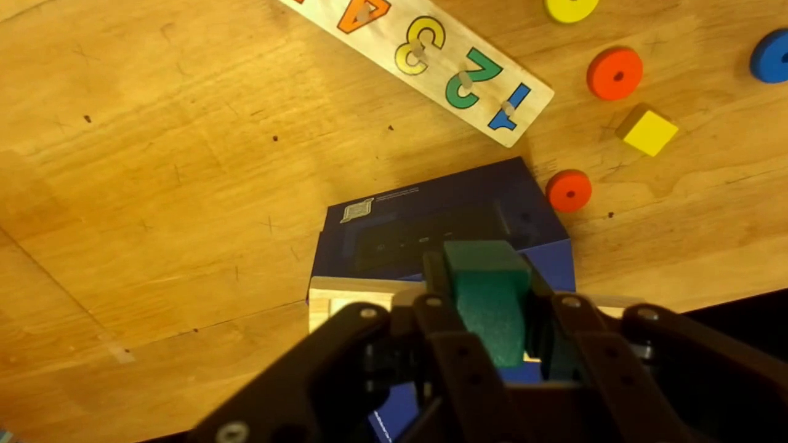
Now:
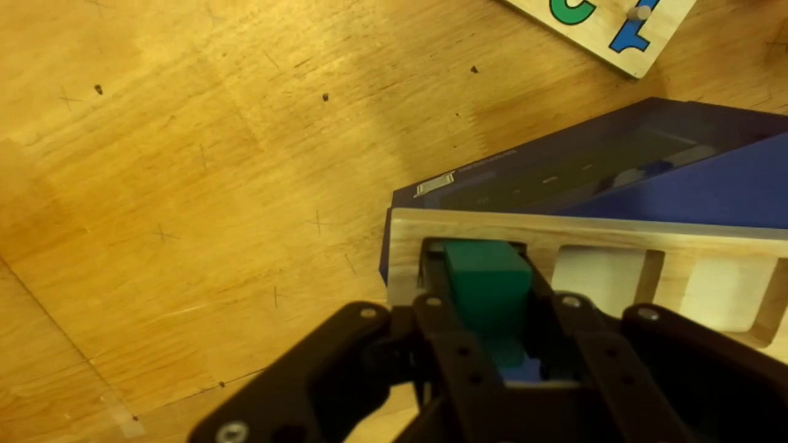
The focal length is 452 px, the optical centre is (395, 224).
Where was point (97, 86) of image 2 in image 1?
[86, 116]
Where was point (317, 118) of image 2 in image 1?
[269, 152]
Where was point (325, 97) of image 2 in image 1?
[275, 138]
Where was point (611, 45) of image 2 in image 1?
[489, 125]
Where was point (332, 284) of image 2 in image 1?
[280, 267]
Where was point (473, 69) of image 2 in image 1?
[389, 127]
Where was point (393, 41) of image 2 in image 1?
[328, 103]
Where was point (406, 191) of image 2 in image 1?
[337, 209]
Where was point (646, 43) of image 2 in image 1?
[514, 125]
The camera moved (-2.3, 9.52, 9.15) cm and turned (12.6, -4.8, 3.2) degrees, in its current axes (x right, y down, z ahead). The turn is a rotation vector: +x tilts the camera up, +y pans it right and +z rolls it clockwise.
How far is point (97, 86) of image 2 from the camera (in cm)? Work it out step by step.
In image 1: (86, 116)
Lens distortion: small
Without the rotation = (86, 116) rotated by (-12.6, 4.8, -3.2) degrees = (142, 235)
Parallax in y = 235 - 86 = 149 px
Pixels from centre = 235 - 224 = 11 px
Depth = (focal length × move down - pixels from centre × move ahead) / parallax = (452 × 9.52 - 11 × 9.15) / 149 = (4303.04 - 100.65) / 149 = 4202.39 / 149 = 28.2 cm
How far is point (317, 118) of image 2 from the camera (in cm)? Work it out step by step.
In image 1: (269, 152)
Lens distortion: small
Without the rotation = (269, 152) rotated by (-12.6, 4.8, -3.2) degrees = (309, 258)
Parallax in y = 258 - 118 = 140 px
Pixels from centre = 258 - 224 = 34 px
Depth = (focal length × move down - pixels from centre × move ahead) / parallax = (452 × 9.52 - 34 × 9.15) / 140 = (4303.04 - 311.1) / 140 = 3991.94 / 140 = 28.5 cm
